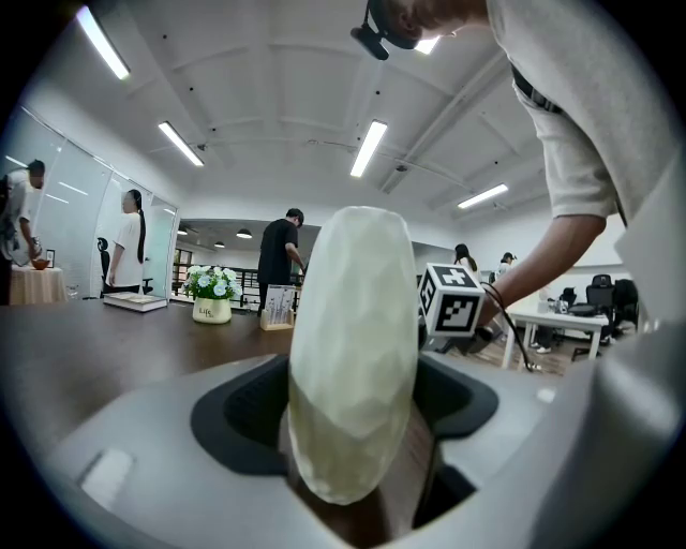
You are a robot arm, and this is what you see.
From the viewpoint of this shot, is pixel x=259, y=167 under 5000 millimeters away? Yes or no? Yes
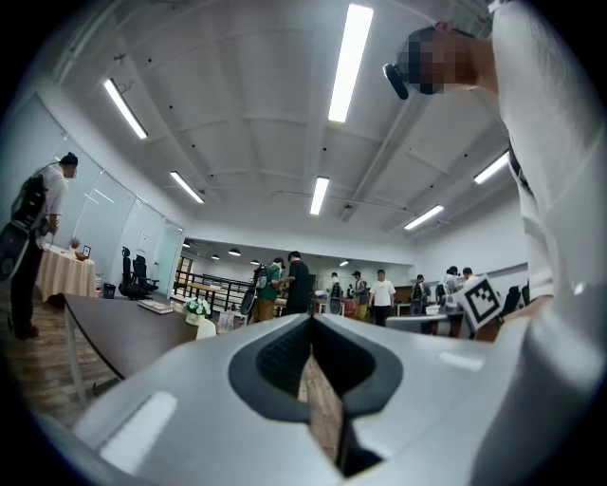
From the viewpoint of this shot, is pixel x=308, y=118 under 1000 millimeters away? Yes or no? No
